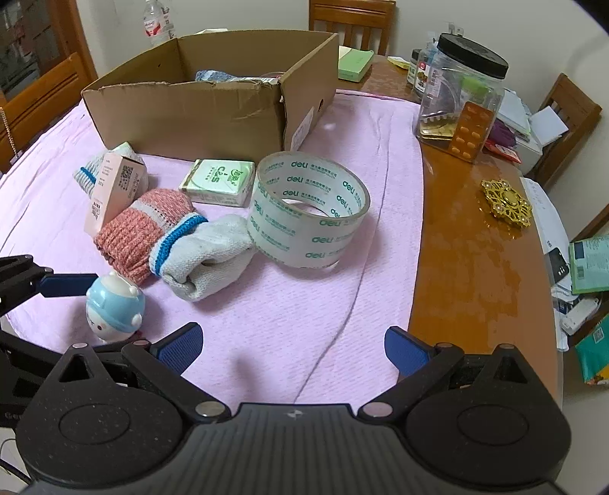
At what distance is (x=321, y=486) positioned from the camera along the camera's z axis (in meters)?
0.036

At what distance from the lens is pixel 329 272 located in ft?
0.749

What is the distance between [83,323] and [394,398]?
25.2 centimetres

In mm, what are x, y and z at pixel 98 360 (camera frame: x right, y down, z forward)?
(-64, 30, 68)

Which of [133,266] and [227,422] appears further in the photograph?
[133,266]

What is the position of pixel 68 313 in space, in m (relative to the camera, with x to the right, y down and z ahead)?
(-0.216, 0.045, 0.191)

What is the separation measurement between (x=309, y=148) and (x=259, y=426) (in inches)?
12.75

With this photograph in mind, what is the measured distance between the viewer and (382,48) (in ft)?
3.006

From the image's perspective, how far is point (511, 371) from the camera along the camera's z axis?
6.9 centimetres

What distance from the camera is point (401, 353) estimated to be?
0.111 metres

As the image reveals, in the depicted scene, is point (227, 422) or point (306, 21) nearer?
point (227, 422)

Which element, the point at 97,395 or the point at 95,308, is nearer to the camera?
the point at 97,395

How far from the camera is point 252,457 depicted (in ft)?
0.136

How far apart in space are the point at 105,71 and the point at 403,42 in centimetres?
155.2

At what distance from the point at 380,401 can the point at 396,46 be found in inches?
52.05

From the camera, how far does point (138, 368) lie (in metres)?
0.067

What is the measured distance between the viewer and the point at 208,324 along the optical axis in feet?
0.676

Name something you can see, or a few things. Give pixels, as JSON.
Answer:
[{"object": "blue band", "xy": [171, 243]}]
